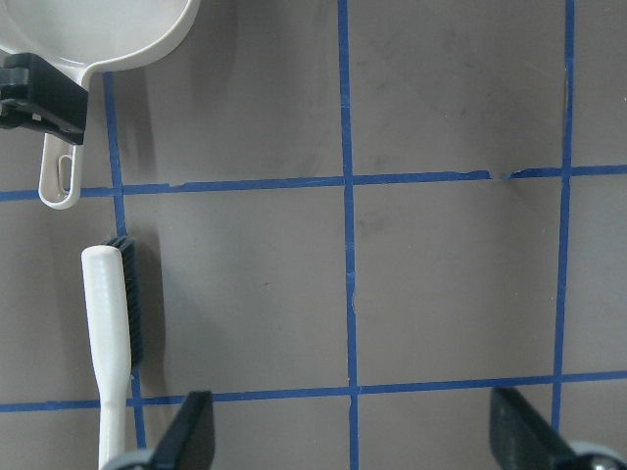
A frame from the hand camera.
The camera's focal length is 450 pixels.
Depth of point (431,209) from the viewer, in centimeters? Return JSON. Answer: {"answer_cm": 49.1}
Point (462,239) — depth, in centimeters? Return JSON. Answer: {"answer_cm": 49.7}
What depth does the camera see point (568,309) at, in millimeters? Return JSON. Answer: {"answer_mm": 513}
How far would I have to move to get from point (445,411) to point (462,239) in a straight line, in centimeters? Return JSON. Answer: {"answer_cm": 20.3}
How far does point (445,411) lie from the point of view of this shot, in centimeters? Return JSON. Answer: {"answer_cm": 52.5}
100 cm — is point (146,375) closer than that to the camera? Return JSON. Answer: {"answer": true}
